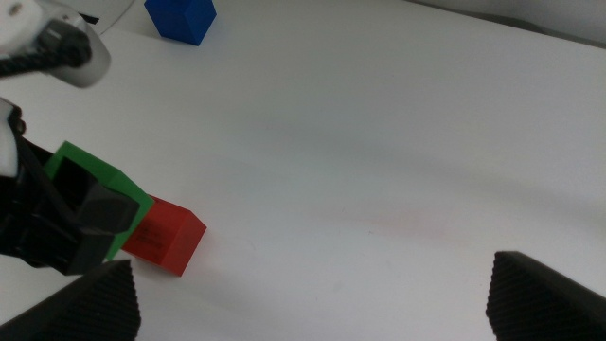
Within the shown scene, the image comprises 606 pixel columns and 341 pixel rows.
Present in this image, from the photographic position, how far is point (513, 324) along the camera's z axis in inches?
4.23

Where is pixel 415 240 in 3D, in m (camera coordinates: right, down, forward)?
(0.107, 0.061, 0.386)

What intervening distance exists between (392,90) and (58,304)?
412 millimetres

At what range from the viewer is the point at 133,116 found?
46.9cm

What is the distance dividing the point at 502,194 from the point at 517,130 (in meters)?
0.072

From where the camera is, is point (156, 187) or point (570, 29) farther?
point (570, 29)

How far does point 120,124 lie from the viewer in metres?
0.466

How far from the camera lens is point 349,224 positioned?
39.8 centimetres

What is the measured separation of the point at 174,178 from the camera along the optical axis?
1.421 feet

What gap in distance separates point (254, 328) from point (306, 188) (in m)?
0.135

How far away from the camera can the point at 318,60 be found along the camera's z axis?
1.577 ft

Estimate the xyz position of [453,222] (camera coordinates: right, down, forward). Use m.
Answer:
(0.142, 0.045, 0.390)

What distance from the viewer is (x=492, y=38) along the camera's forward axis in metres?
0.471

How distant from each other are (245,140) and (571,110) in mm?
328

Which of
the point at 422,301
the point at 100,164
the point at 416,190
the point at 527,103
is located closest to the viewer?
the point at 100,164

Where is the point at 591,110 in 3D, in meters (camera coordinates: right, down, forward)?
(0.292, -0.062, 0.425)

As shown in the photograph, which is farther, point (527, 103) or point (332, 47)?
point (332, 47)

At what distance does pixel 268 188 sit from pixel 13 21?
263 millimetres

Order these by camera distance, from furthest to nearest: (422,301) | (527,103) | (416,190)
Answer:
1. (527,103)
2. (416,190)
3. (422,301)

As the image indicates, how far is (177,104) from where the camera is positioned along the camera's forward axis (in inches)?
18.53

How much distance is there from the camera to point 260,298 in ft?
1.237

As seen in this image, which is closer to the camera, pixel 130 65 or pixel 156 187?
pixel 156 187

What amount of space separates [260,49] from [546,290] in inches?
17.47
